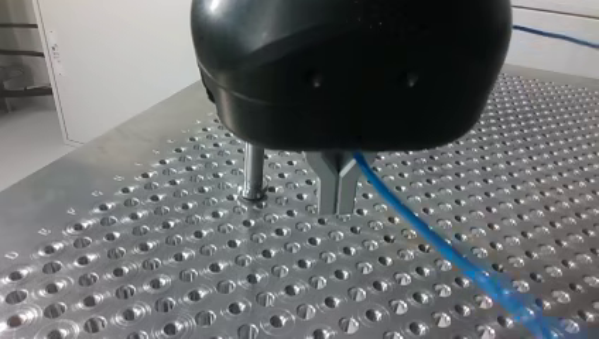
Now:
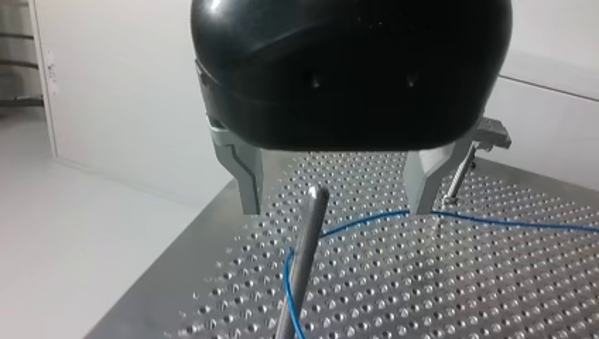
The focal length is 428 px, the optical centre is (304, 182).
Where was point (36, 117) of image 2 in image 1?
[46, 107]
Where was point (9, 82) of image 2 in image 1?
[18, 73]
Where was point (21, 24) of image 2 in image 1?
[26, 13]
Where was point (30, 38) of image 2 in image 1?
[34, 27]
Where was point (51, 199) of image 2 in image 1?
hidden
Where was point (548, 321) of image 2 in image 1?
[558, 165]
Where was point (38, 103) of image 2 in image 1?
[48, 92]
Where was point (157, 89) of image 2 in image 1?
[158, 59]
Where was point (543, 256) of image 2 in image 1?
[551, 122]
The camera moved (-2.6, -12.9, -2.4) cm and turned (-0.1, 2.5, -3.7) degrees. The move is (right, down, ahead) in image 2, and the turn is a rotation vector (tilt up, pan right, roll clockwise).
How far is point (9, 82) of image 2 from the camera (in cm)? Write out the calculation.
In image 1: (18, 73)
Lens distortion: small
With the camera's turn undone = (18, 73) rotated by (0.1, -2.5, 3.7) degrees = (-2, 49)
Disparity in y = 49 - 82 = -33 px
Pixels from centre = 49 - 182 = -133 px
Depth = (focal length × move down - pixels from centre × move ahead) / disparity = (428 × (-12.9) - (-133) × (-2.4)) / (-33) = (-5521.2 - 319.2) / (-33) = -5840.4 / (-33) = 177.0 cm
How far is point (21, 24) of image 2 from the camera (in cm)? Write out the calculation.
In image 1: (26, 13)
Lens distortion: small
With the camera's turn undone = (26, 13) rotated by (0.1, -2.5, 3.7) degrees = (10, -12)
Disparity in y = -12 - 24 = -36 px
Pixels from centre = -12 - 182 = -194 px
Depth = (focal length × move down - pixels from centre × move ahead) / disparity = (428 × (-12.9) - (-194) × (-2.4)) / (-36) = (-5521.2 - 465.6) / (-36) = -5986.8 / (-36) = 166.3 cm
